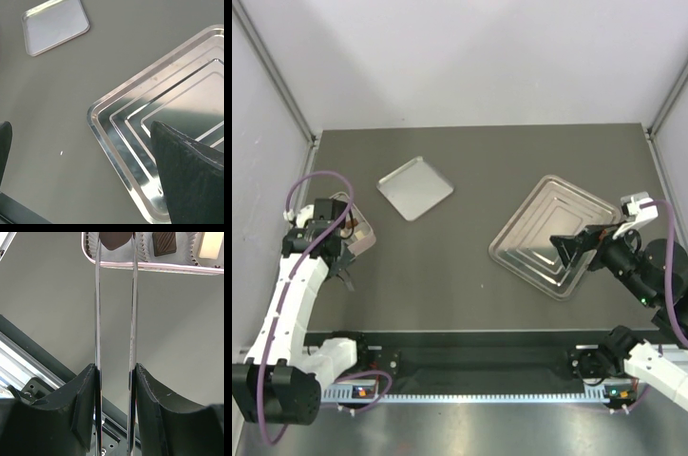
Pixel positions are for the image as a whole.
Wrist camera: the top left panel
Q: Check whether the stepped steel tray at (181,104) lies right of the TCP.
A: yep
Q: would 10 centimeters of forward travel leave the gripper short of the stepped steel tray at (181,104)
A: yep
